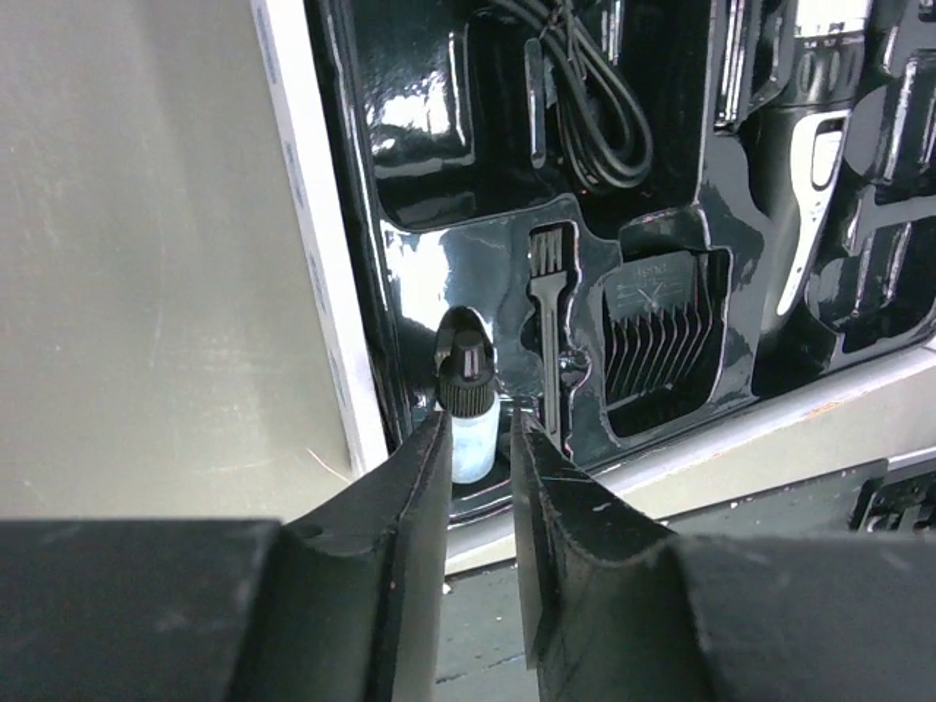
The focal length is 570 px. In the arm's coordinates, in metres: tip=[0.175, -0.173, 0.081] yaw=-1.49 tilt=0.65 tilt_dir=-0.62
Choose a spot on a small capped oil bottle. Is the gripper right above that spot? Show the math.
Small capped oil bottle: pixel (467, 383)
Where the gripper would land: (459, 404)
Gap right in the picture ~ 0.003 m
Gap up in the picture ~ 0.006 m
Picture right, in the arm's axes = (cos(yaw), sin(yaw)) = (cos(-1.49), sin(-1.49)) = (0.081, -0.997)
Picture up, in the arm's axes = (-sin(yaw), cos(yaw)) = (0.997, 0.081)
Move = gap right * picture right + gap up * picture up = 0.003 * (0.081, -0.997) + 0.006 * (0.997, 0.081) = (0.006, -0.003) m
New position = tip + move = (0.175, -0.173) + (0.006, -0.003) = (0.181, -0.176) m
Distance to move = sqrt(0.006**2 + (-0.003)**2) = 0.007 m
Lined up (within 0.02 m)? 0.007 < 0.02, so yes
